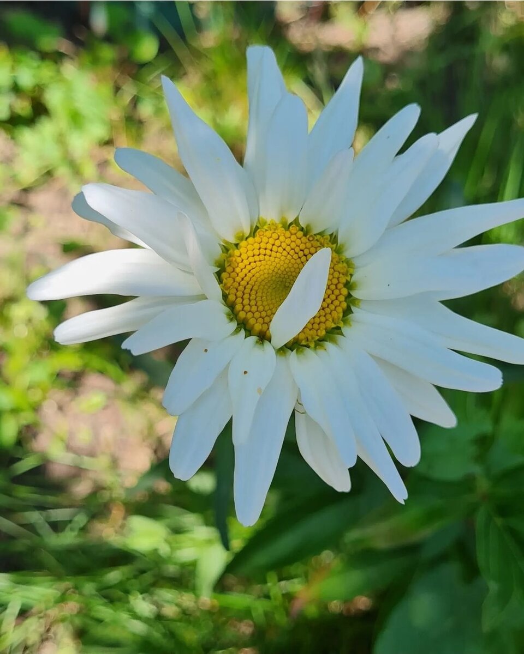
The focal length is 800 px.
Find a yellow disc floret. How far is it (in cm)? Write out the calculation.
Position in the image: (276, 278)
Edge pixels: (222, 265), (346, 295)
Size in the image = √((346 − 222)² + (295 − 265)²) = 128 px
Actual size ≈ 2.6 cm
Depth = focal length × actual size ÷ size in the image = 800 × 2.6 ÷ 128 = 16.2 cm
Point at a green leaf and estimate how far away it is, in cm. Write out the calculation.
Position in the image: (297, 535)
Edge pixels: (226, 570), (357, 502)
Size in the image = √((357 − 226)² + (570 − 502)²) = 148 px
Actual size ≈ 3.9 cm
Depth = focal length × actual size ÷ size in the image = 800 × 3.9 ÷ 148 = 21.1 cm
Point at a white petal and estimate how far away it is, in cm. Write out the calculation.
Position in the image: (114, 277)
Edge pixels: (29, 285), (192, 274)
Size in the image = √((192 − 29)² + (285 − 274)²) = 163 px
Actual size ≈ 3.1 cm
Depth = focal length × actual size ÷ size in the image = 800 × 3.1 ÷ 163 = 15.2 cm
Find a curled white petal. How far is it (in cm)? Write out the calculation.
Position in the image: (302, 298)
Edge pixels: (275, 347), (329, 249)
Size in the image = √((329 − 275)² + (347 − 249)²) = 112 px
Actual size ≈ 2.0 cm
Depth = focal length × actual size ÷ size in the image = 800 × 2.0 ÷ 112 = 14.3 cm
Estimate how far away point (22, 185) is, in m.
0.305
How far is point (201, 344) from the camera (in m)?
0.152
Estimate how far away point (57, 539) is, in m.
0.262
